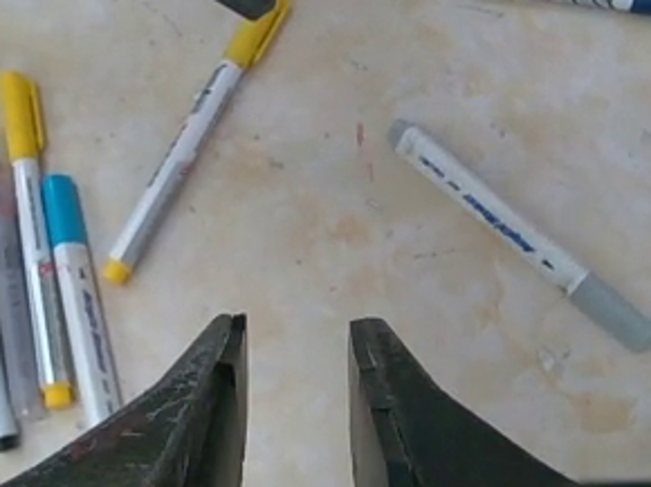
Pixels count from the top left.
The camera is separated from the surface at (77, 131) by 36.3 centimeters.
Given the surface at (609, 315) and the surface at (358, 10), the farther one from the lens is the surface at (358, 10).
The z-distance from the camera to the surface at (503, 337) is 32.2 centimeters.
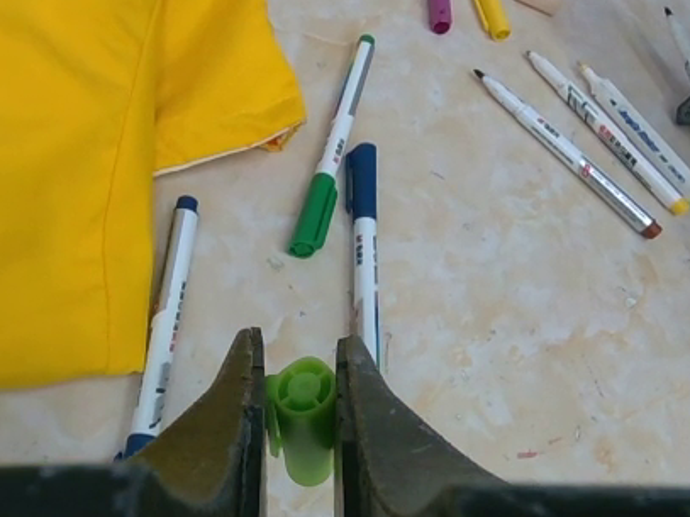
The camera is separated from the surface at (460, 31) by 40.2 centimeters.
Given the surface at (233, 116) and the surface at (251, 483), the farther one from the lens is the surface at (233, 116).
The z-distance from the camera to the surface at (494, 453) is 28.1 centimeters.
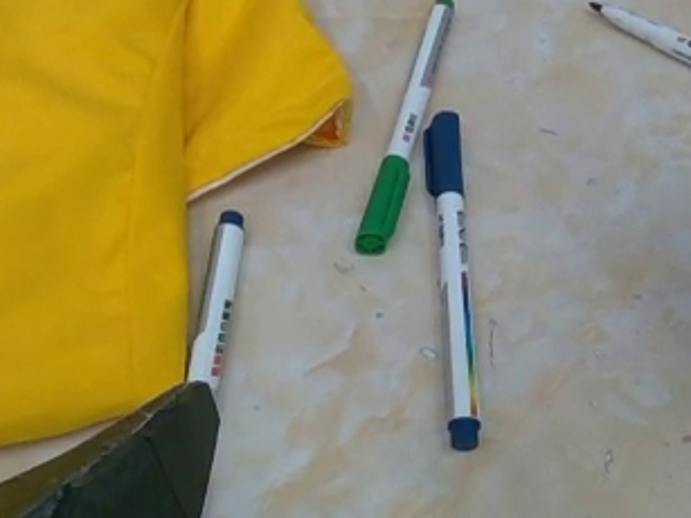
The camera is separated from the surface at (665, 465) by 26.7 centimeters.
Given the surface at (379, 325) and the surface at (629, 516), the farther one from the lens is the surface at (379, 325).
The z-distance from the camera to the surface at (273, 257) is 32.5 centimeters.
